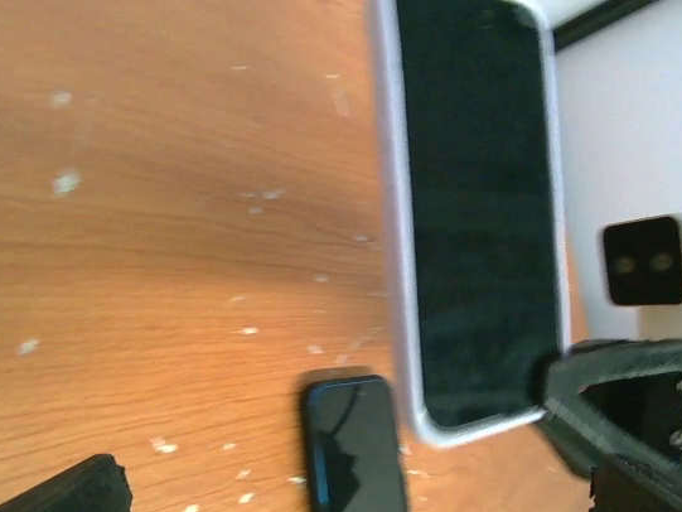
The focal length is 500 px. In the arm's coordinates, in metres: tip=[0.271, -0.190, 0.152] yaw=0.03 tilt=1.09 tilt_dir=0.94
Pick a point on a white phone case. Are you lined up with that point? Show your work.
White phone case: pixel (391, 119)
Spot straight below the gripper: (70, 480)
Gap right in the picture ≈ 0.021 m
Gap up in the picture ≈ 0.102 m
Picture right, in the arm's axes = (cos(yaw), sin(yaw)) = (cos(0.03), sin(0.03)) = (1.000, 0.030)
Picture up, in the arm's axes = (-sin(yaw), cos(yaw)) = (-0.030, 1.000)
Move = gap right · picture right + gap up · picture up = 0.021 · (1.000, 0.030) + 0.102 · (-0.030, 1.000) = (0.018, 0.103) m
Goal = tip + move = (0.271, -0.190) + (0.018, 0.103) = (0.289, -0.087) m
Length of the move = √(0.018² + 0.103²) = 0.105 m
Lined up (within 0.02 m)? 0.105 ≥ 0.02, so no
